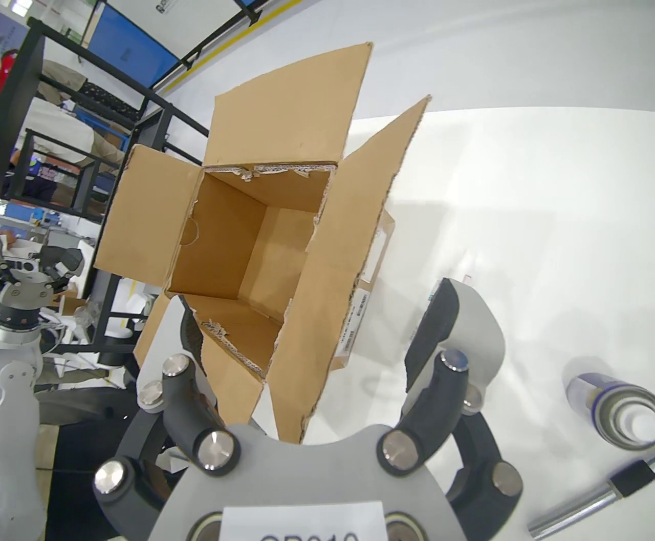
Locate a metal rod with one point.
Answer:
(578, 513)

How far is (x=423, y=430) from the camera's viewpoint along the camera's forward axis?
0.063 meters

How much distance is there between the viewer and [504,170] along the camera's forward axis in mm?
295

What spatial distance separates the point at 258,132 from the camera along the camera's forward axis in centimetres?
32.4

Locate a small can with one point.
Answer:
(611, 411)

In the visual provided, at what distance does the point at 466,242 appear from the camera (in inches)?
12.04

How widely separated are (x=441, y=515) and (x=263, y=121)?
0.378 metres

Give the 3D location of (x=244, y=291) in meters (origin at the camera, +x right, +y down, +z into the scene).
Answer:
(-0.164, 0.054, 0.524)

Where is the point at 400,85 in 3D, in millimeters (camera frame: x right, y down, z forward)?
(375, -873, 1155)

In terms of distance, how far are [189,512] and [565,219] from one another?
1.200ft

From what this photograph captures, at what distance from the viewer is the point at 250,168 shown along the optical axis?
0.347 meters

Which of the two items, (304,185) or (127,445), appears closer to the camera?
(127,445)

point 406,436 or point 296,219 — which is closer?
point 406,436

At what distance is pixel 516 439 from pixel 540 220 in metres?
0.234

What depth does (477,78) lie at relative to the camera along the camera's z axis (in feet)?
3.104

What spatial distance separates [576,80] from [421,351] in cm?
125.3

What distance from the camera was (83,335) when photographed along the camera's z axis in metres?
0.660

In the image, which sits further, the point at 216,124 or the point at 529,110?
the point at 216,124

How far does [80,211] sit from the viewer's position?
3.932 feet
